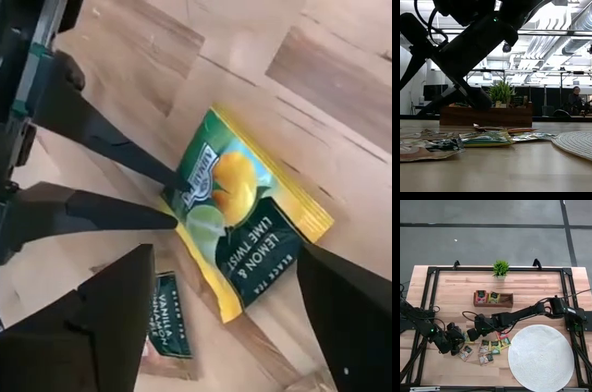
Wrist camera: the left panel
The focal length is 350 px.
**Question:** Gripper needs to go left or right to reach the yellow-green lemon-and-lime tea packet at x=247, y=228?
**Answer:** right

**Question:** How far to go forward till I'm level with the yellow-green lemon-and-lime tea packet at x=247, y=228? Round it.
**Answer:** 4 cm

